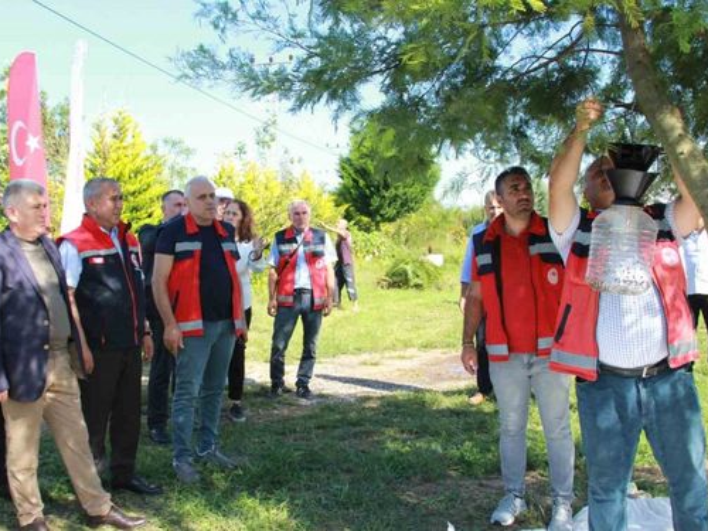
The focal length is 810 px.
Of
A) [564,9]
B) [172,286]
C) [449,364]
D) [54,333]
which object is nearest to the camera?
[564,9]

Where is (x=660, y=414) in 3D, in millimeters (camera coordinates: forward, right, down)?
(3372, 1254, 609)

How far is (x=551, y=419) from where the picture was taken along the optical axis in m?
4.46

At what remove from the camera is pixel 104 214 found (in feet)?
16.5

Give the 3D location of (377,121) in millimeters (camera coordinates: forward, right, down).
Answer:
(3550, 101, -630)

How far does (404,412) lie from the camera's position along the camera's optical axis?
24.4 feet

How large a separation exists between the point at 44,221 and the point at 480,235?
8.13ft

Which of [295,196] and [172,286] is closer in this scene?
[172,286]

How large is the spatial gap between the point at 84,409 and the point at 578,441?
3578 millimetres

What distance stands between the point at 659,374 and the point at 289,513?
2283 millimetres

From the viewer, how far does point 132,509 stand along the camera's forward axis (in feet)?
15.9

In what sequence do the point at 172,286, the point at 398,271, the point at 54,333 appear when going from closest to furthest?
the point at 54,333
the point at 172,286
the point at 398,271

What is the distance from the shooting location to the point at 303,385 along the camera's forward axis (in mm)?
8222

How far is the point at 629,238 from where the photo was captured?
3403mm

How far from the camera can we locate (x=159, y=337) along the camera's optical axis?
6.85 metres

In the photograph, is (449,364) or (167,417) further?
(449,364)

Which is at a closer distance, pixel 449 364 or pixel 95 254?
pixel 95 254

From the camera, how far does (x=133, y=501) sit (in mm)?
4965

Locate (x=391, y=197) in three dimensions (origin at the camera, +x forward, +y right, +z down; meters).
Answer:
(31.44, 1.44, -2.62)

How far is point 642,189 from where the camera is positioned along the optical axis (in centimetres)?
346

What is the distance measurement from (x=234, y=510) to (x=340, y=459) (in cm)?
118

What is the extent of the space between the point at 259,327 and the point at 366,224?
722 inches

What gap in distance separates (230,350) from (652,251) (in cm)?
320
